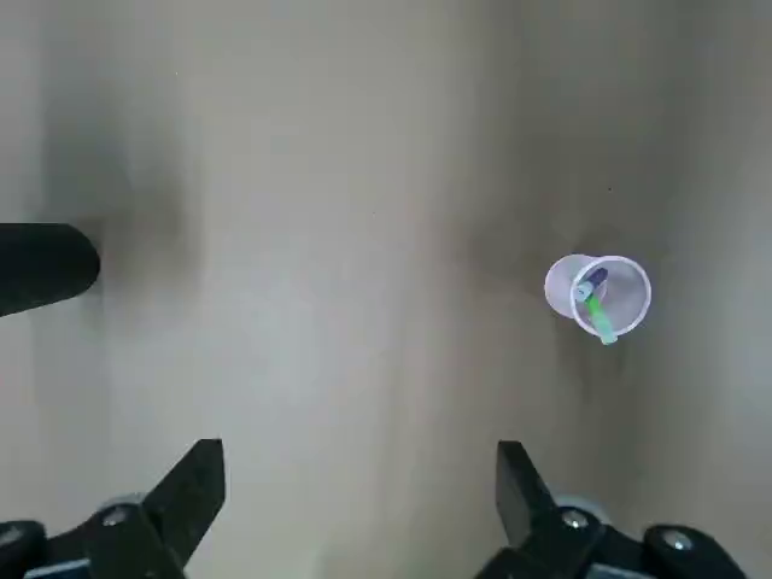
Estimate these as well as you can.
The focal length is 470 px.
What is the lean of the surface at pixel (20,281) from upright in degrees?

3°

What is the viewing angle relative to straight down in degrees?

8°

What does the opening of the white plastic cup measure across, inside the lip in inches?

3.2 inches

